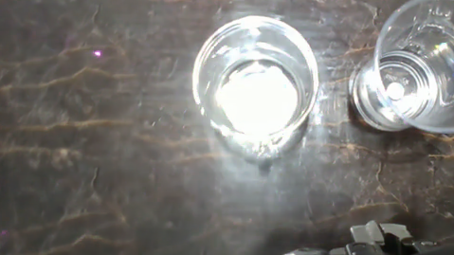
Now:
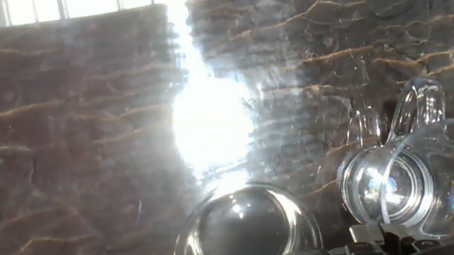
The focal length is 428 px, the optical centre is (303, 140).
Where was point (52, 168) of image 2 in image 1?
[111, 14]
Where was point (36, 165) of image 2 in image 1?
[99, 9]
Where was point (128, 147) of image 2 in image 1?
[175, 10]
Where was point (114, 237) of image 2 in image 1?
[150, 82]
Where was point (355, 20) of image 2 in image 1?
out of view
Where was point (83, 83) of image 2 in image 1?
out of view
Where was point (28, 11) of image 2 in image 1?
out of view
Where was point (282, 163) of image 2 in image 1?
hidden
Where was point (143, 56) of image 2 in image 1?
out of view
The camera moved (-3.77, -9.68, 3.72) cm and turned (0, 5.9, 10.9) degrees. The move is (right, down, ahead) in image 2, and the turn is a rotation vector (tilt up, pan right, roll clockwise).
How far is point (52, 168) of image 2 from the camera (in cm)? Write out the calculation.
Same point in image 1: (111, 14)
Lens distortion: small
Without the rotation = (111, 14) rotated by (0, -5.9, -10.9) degrees = (33, 52)
Parallax in y = 52 - 168 = -116 px
Pixels from centre = 52 - 140 = -88 px
Depth = (focal length * move down - pixels from centre * move ahead) / parallax = (428 * (-9.68) - (-88) * 3.72) / (-116) = (-4143.04 - (-327.36)) / (-116) = -3815.68 / (-116) = 32.9 cm
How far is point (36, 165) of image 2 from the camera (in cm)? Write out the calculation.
Same point in image 1: (99, 9)
Lens distortion: small
Without the rotation = (99, 9) rotated by (0, -5.9, -10.9) degrees = (19, 49)
Parallax in y = 49 - 165 = -116 px
Pixels from centre = 49 - 140 = -91 px
Depth = (focal length * move down - pixels from centre * move ahead) / parallax = (428 * (-9.68) - (-91) * 3.72) / (-116) = (-4143.04 - (-338.52)) / (-116) = -3804.52 / (-116) = 32.8 cm
